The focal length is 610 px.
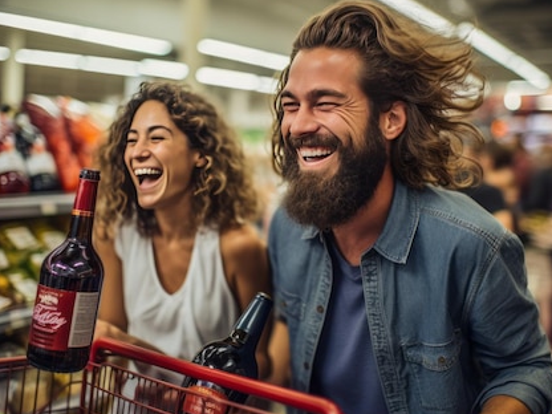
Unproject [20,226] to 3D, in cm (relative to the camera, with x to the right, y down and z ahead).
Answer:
(-129, 10, 304)

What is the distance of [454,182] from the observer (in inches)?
69.7

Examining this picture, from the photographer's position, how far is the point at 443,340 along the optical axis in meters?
1.56

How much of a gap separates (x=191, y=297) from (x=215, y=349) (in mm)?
397

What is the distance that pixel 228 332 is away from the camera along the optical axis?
193cm

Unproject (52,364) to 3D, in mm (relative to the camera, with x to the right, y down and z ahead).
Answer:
(-507, 356, 1358)

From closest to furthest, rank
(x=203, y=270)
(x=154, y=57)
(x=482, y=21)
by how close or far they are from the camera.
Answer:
(x=203, y=270) < (x=154, y=57) < (x=482, y=21)

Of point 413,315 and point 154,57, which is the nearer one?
point 413,315

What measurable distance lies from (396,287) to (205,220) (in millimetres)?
655

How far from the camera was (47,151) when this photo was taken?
9.82 feet

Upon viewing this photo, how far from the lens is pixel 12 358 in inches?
57.4

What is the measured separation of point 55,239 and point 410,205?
82.9 inches

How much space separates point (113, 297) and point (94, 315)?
0.62 meters

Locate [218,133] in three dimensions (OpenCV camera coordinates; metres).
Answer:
(-0.18, -0.23, 1.88)

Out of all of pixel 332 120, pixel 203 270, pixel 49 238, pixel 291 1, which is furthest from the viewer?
pixel 291 1

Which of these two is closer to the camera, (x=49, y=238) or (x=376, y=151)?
(x=376, y=151)

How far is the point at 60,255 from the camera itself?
1.40m

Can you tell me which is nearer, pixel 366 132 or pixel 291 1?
pixel 366 132

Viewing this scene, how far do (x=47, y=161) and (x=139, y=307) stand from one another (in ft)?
4.30

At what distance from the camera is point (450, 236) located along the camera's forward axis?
5.10ft

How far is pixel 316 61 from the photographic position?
1.53 meters

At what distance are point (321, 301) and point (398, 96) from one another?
0.60 metres

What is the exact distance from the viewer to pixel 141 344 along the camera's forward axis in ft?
6.17
